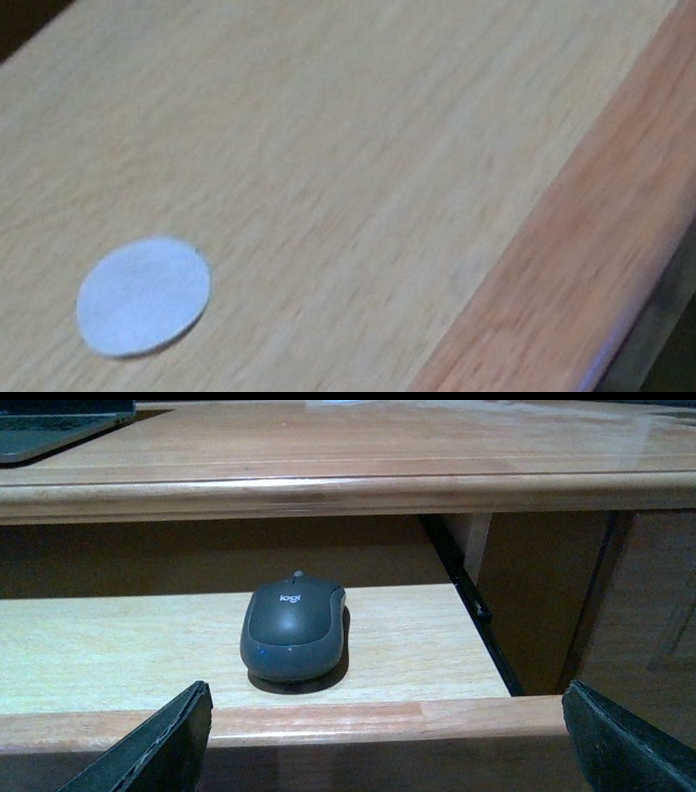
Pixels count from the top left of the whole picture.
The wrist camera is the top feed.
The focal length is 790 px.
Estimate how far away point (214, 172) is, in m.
0.157
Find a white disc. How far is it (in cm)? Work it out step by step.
Location: (146, 296)
Edges: (78, 328), (207, 264)
Span in pixels = √((207 - 78)² + (328 - 264)²) = 144 px
Actual span ≈ 2.5 cm
Distance = focal length · actual span / span in pixels = 790 · 2.5 / 144 = 13.7 cm
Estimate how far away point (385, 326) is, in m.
0.132
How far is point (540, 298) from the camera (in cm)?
11.4
